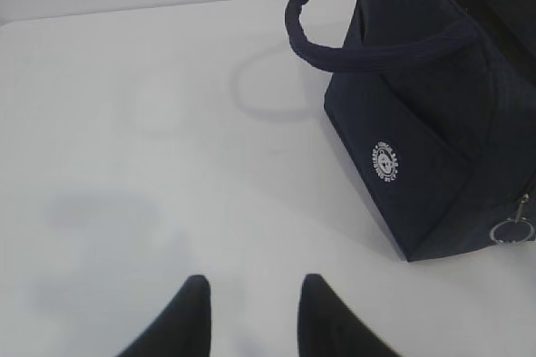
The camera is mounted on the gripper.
Euclidean distance to the lunch bag near (436, 149) from fingertips: 26cm
